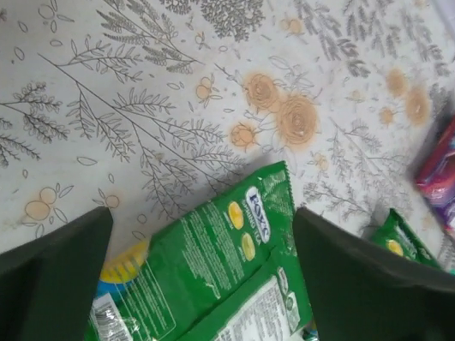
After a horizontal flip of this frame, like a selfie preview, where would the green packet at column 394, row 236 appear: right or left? left
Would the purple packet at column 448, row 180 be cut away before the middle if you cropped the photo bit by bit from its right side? yes
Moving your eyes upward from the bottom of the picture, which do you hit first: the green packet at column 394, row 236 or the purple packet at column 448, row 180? the green packet
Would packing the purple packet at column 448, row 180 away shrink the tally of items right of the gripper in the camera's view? yes
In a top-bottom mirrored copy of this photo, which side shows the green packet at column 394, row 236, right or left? right
